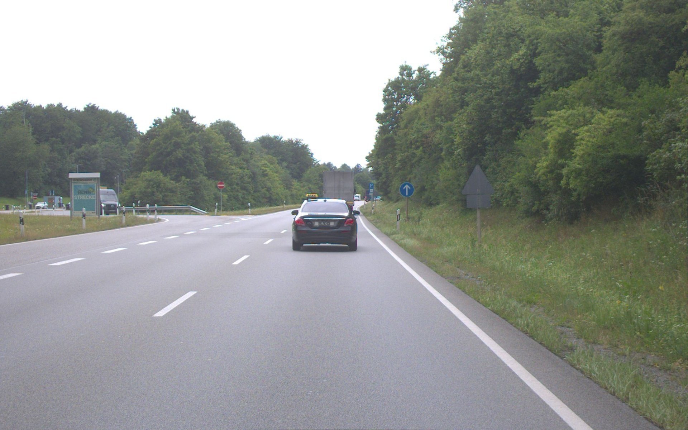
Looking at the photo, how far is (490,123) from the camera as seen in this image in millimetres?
47629

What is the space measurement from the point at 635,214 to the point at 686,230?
551cm

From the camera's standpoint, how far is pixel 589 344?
13302 mm

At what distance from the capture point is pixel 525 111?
4607cm

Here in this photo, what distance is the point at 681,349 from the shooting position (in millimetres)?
12042

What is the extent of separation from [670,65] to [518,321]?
1963 cm

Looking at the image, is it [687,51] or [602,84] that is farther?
[602,84]

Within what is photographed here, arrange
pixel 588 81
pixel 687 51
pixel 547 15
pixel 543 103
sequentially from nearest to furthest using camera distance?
1. pixel 687 51
2. pixel 588 81
3. pixel 543 103
4. pixel 547 15

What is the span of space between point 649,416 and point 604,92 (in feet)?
90.2

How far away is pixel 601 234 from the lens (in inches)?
1161

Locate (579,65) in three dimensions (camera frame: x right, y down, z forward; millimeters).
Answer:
(7641, -4648, 39422)

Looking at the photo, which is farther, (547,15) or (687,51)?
(547,15)

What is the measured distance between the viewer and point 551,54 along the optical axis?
44303mm

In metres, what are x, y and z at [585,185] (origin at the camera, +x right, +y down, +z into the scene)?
(6.05, -0.63, 30.46)

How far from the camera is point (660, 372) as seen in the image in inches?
446

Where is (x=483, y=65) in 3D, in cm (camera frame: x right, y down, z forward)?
(649, -658, 5599)

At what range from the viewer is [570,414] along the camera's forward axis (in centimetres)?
866

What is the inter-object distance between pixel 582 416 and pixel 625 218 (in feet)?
72.3

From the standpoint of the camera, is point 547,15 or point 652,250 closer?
point 652,250

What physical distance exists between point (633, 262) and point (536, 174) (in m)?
14.4

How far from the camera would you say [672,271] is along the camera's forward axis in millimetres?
20579

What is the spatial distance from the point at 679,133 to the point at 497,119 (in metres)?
21.3

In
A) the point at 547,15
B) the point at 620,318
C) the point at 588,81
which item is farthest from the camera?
the point at 547,15
